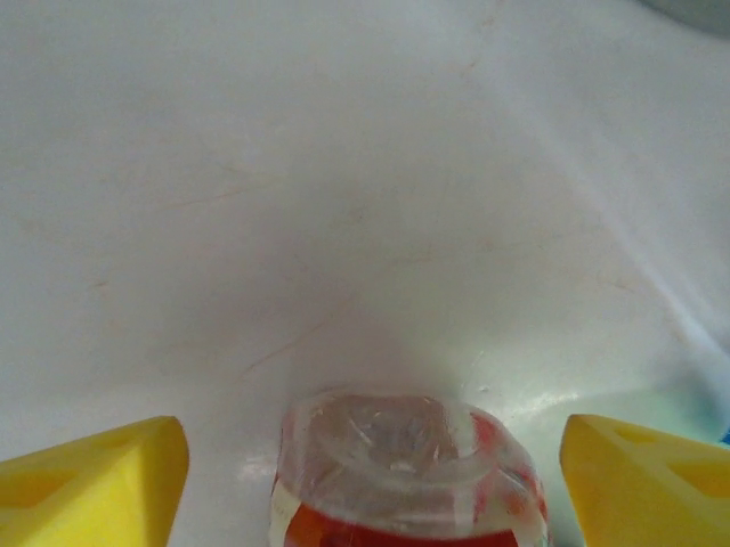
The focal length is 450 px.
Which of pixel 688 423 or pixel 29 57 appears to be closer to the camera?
pixel 29 57

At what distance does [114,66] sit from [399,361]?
0.108 metres

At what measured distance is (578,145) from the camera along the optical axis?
0.128 meters

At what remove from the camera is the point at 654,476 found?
65mm

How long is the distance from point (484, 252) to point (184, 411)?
9.6 centimetres

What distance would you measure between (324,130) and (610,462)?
0.098 meters

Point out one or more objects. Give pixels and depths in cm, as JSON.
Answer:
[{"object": "small crushed red-labelled plastic bottle", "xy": [399, 490], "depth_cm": 8.3}]

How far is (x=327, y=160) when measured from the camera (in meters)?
0.120

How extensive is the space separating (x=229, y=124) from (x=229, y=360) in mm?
63

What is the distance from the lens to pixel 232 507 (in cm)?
12.9

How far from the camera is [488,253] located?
0.422 ft

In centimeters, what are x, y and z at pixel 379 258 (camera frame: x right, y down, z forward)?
(0.4, -0.4, 12.5)

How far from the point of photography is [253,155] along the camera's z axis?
0.387 feet

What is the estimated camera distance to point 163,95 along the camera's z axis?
0.372 feet

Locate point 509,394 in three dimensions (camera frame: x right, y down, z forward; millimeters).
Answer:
(43, 37, 135)

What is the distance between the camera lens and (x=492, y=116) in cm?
12.4
